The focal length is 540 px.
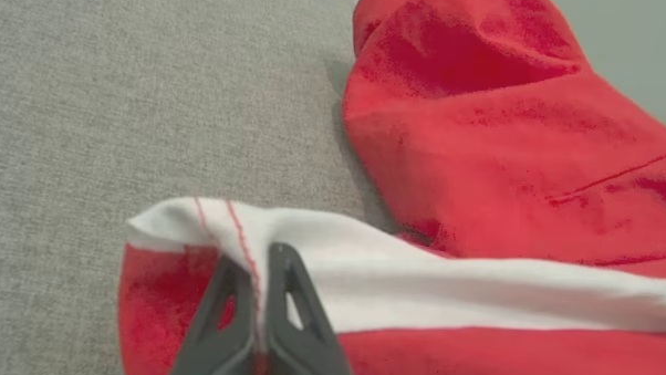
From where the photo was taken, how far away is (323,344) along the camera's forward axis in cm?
7.9

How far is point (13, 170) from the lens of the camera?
151mm

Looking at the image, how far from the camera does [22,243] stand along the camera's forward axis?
136 mm

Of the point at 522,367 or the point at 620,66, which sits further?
the point at 620,66

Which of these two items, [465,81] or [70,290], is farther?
[465,81]

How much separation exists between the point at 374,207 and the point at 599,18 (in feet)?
2.469

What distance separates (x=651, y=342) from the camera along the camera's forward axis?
0.178 meters

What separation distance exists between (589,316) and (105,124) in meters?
0.165

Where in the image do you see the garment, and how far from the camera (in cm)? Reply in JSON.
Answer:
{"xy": [532, 150], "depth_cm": 21.4}

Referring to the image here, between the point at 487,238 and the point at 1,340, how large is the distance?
0.483 ft

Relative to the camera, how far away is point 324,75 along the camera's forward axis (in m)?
0.271

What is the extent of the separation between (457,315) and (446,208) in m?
0.053

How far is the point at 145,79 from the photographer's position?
8.20 inches

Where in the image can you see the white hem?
[245, 233]

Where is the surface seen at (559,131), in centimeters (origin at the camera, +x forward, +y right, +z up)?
(22.3, 8.5, 2.1)

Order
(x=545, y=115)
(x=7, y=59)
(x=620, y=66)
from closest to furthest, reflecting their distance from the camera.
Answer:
(x=7, y=59), (x=545, y=115), (x=620, y=66)

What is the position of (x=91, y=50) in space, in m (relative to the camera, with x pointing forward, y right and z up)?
(0.208, -0.096, 0.056)

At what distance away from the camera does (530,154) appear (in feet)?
0.694

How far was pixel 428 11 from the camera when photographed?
0.231 m
